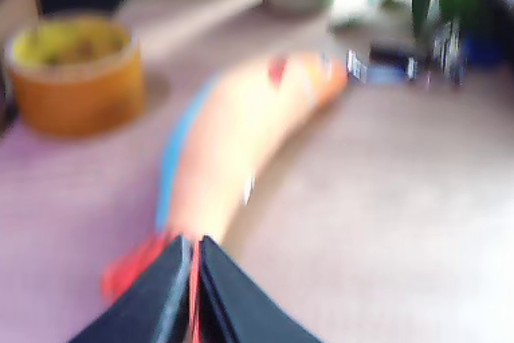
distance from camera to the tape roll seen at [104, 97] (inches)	14.9
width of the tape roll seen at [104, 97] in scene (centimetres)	8.0
